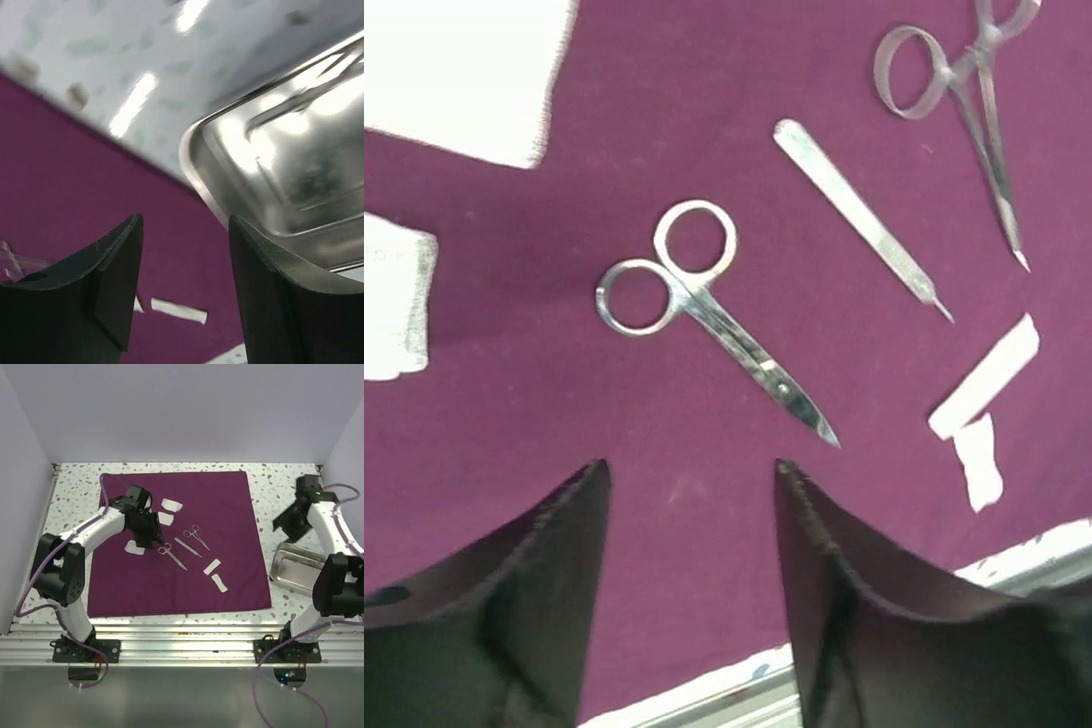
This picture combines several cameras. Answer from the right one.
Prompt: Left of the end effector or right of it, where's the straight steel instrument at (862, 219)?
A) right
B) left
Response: A

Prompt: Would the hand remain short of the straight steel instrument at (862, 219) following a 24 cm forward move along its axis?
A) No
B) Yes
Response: A

